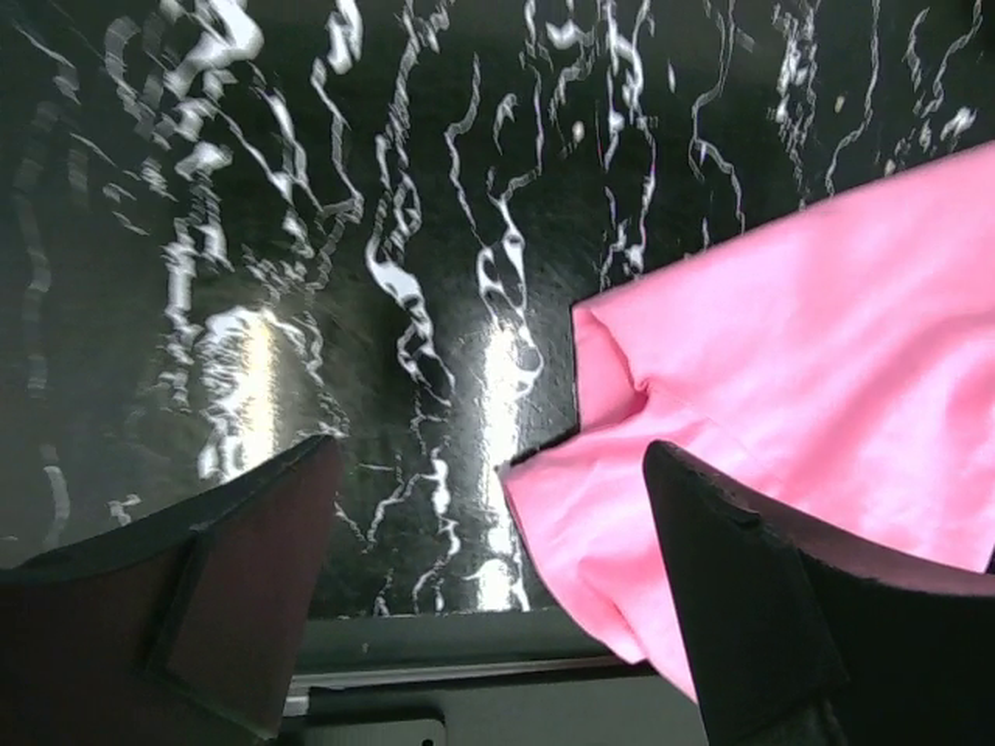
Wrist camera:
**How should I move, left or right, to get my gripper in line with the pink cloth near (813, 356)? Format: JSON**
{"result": "right"}

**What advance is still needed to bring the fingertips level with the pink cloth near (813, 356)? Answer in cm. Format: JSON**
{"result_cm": 15.4}

